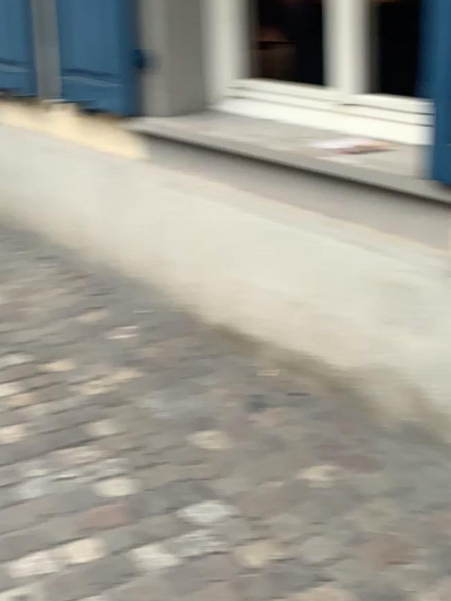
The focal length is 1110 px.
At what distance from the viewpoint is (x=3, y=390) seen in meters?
3.21

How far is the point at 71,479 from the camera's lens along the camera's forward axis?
2.72m

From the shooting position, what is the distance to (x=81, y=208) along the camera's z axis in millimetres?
4036

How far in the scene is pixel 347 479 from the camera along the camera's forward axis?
8.74 ft

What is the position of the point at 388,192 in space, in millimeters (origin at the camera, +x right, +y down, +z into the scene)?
(391, -259, 2692)

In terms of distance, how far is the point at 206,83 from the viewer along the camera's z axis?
3547 millimetres

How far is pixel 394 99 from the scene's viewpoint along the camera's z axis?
3003 millimetres

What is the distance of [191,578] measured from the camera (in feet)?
7.62

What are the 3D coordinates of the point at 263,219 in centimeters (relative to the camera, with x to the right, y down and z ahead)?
(11, -23, 309)

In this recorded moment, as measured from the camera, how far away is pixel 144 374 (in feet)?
10.7

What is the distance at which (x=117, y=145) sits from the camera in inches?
144

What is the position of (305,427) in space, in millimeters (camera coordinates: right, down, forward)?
(205, 326, 2904)
